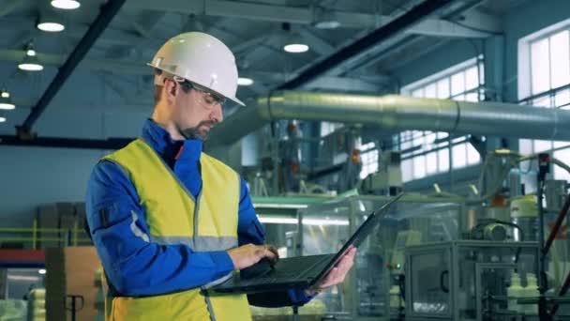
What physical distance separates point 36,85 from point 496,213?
46.3 feet

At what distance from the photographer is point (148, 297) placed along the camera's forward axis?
206cm

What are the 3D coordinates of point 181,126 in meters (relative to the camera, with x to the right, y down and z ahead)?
(-0.25, -0.08, 2.19)

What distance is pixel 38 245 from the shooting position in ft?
69.5

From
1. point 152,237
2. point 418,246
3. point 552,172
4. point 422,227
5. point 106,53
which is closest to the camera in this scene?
point 152,237

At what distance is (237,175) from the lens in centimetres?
239

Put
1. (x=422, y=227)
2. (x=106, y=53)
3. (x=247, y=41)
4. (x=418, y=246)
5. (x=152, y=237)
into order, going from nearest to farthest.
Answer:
(x=152, y=237) < (x=418, y=246) < (x=422, y=227) < (x=247, y=41) < (x=106, y=53)

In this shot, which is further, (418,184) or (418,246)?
(418,184)

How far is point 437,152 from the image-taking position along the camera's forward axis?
56.3 ft

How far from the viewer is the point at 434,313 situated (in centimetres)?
841

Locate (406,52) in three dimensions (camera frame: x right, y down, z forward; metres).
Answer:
(2.43, -2.17, 18.28)

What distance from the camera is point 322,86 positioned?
19172mm

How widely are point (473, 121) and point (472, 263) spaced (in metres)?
4.40

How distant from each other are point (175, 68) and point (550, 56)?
13090mm

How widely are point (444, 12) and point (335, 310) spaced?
21.8ft

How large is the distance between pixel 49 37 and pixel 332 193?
767 centimetres

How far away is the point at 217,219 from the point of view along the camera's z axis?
2.23 metres

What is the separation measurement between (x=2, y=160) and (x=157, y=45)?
679cm

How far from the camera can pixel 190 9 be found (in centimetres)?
1330

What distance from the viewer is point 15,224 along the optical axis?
72.5ft

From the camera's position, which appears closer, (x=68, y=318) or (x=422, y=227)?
(x=68, y=318)

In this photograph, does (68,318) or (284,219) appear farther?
(284,219)

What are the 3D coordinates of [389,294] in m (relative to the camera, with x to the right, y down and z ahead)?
(1.21, 1.54, 10.52)
